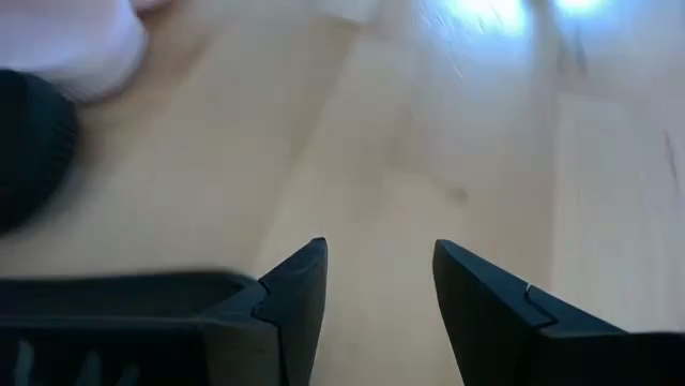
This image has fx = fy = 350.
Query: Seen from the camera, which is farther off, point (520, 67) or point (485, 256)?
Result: Point (520, 67)
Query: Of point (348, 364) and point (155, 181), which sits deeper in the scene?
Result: Point (155, 181)
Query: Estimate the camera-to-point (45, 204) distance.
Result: 17.5 cm
